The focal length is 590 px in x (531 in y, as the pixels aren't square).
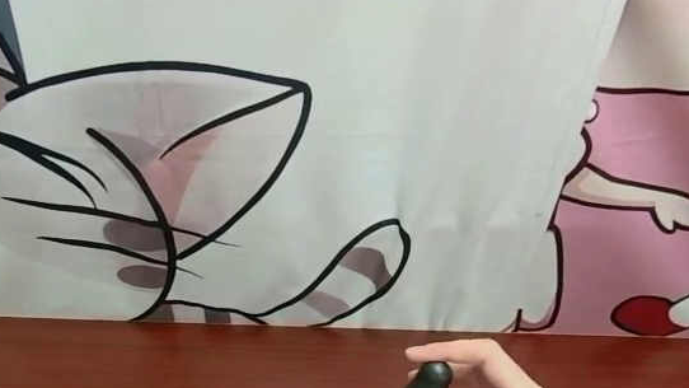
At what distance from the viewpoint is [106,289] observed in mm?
635

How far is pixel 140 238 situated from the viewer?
23.23 inches

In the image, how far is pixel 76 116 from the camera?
52.4 cm

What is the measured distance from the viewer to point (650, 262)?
654 mm

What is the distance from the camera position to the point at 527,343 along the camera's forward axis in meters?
0.704

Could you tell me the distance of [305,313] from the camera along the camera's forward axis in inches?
26.39

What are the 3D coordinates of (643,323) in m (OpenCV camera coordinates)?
(0.343, 0.167, 0.702)

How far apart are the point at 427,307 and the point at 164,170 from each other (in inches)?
13.28

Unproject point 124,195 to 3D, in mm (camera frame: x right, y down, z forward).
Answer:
(-214, 1, 562)

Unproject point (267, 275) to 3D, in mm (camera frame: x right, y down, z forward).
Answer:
(-83, 98, 629)

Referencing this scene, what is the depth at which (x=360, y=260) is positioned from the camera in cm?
62.2

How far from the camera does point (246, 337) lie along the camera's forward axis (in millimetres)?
676

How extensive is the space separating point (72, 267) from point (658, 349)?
0.668m

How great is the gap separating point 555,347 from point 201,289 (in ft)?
1.378

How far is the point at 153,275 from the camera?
0.625 metres
